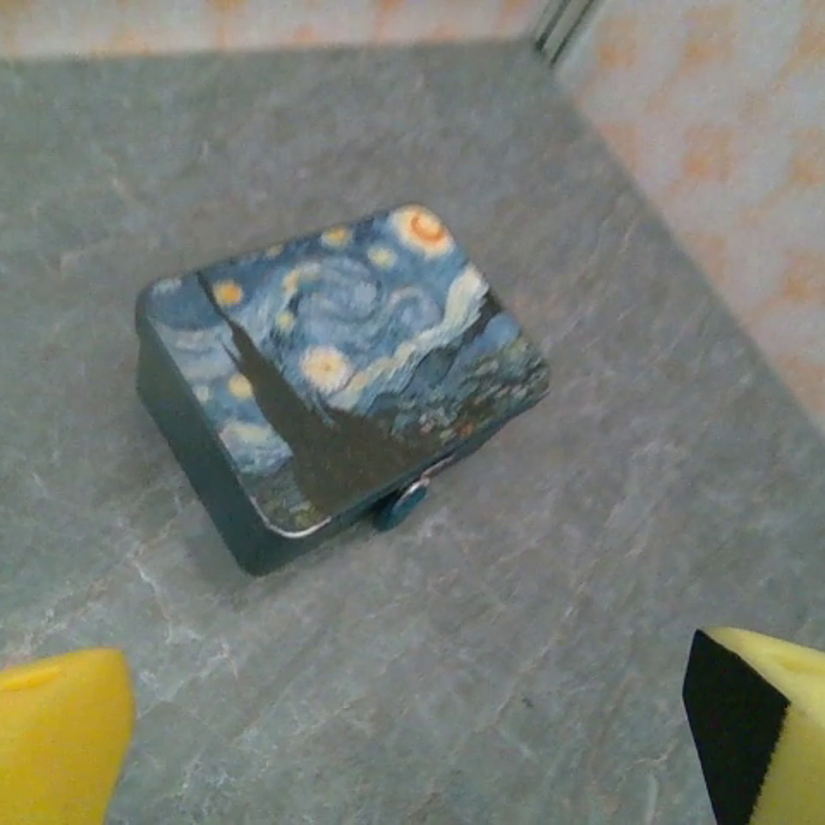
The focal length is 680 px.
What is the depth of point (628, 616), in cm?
39.3
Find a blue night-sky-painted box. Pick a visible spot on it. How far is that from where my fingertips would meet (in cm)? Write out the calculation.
Where the fingertips would meet: pixel (405, 664), depth ≈ 9.4 cm
Blue night-sky-painted box: pixel (323, 368), depth ≈ 30.3 cm
Ahead = object depth - fingertip depth = 30.3 - 9.4 = 20.9 cm
Right of the fingertips ≈ -3.4 cm
Down from the fingertips ≈ -5.5 cm
Straight-line distance = √(ahead² + right² + down²) = √(20.9² + (-3.4)² + (-5.5)²) = 21.9 cm
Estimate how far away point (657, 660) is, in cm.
38.6
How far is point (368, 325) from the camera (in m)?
0.32
